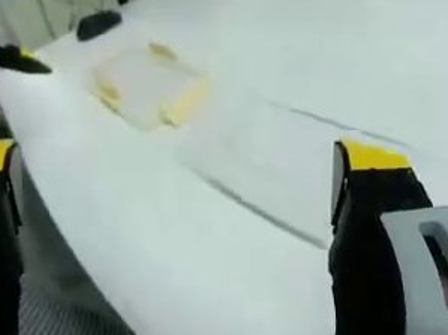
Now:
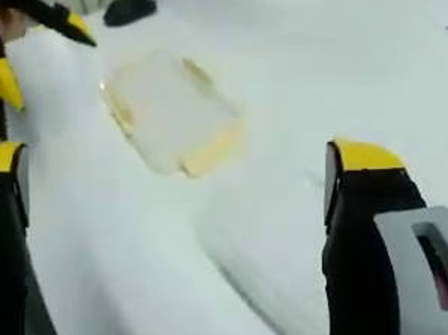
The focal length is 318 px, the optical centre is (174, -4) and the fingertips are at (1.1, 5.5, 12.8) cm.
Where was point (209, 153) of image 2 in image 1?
[185, 107]
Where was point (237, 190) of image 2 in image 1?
[212, 127]
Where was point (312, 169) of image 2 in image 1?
[273, 100]
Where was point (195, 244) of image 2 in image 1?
[184, 172]
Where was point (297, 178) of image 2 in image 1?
[260, 108]
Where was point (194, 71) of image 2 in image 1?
[160, 52]
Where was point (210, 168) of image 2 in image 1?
[187, 117]
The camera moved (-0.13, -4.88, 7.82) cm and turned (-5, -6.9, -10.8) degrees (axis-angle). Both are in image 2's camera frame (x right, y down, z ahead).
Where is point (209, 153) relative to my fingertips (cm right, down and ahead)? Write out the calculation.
Match in image 1: (185, 107)
Lens distortion: too large to triangulate
Depth by eye ≈ 26.7 cm
Right of the camera ≈ 3.3 cm
Down from the camera ≈ 14.5 cm
From the fingertips = (right, down, depth) − fingertips = (3.3, 14.5, 26.7) − (1.1, 5.5, 12.8) = (2.2, 9.0, 13.9) cm
Between the fingers? no
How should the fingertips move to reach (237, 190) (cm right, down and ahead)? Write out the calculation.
Match in image 1: (212, 127)
Lens distortion: too large to triangulate
Depth by eye ≈ 22.4 cm
Right of the camera ≈ 5.2 cm
Down from the camera ≈ 16.1 cm
From the fingertips = (right, down, depth) − fingertips = (5.2, 16.1, 22.4) − (1.1, 5.5, 12.8) = (4.1, 10.6, 9.6) cm
Between the fingers? no
